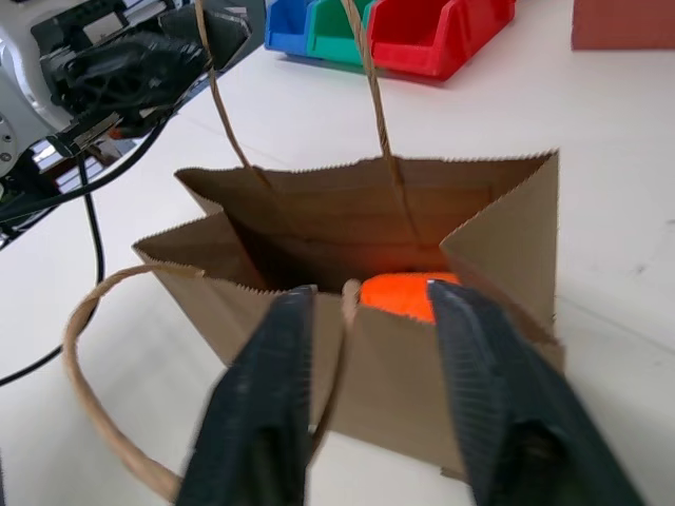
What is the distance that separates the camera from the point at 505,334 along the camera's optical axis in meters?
0.072

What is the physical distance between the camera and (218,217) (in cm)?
23.8

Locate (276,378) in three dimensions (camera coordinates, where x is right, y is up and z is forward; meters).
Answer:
(-0.009, -0.020, 0.067)

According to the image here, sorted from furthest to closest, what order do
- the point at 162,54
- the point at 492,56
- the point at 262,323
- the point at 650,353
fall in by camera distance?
the point at 492,56 → the point at 650,353 → the point at 162,54 → the point at 262,323

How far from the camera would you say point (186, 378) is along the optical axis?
0.328m

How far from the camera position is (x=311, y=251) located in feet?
0.885

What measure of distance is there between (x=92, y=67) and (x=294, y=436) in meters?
0.181

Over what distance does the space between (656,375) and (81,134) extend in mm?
312

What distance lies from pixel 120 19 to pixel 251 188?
0.339ft

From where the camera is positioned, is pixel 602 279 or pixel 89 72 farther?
pixel 602 279

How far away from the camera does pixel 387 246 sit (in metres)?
0.242

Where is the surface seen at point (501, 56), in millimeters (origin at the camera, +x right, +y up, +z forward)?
(187, 219, 457)

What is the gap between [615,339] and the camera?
239mm

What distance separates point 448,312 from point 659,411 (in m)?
0.200

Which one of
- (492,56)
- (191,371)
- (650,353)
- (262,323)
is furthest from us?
(492,56)

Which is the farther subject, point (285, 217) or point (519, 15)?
point (519, 15)

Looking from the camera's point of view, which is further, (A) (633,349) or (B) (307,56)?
(B) (307,56)

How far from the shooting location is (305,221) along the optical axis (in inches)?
9.85

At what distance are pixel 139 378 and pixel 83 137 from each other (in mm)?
225

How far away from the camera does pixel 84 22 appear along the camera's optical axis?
192mm

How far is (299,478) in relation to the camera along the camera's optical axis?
68mm

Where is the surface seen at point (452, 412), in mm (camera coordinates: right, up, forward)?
(23, -31, 80)

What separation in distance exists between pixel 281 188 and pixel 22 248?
473 millimetres
